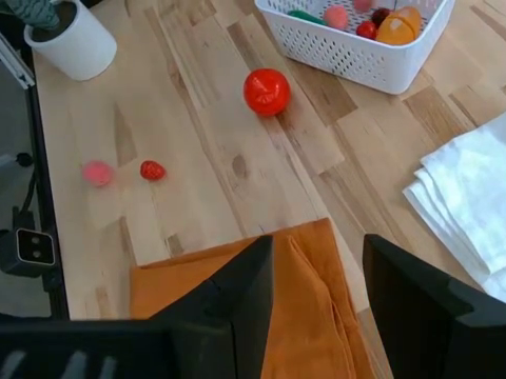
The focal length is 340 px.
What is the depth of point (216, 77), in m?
0.47
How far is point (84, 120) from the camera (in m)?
0.50
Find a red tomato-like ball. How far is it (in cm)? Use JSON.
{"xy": [267, 91], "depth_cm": 38.9}
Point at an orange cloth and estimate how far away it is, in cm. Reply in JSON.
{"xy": [313, 345], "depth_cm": 30.7}
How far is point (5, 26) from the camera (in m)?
0.56
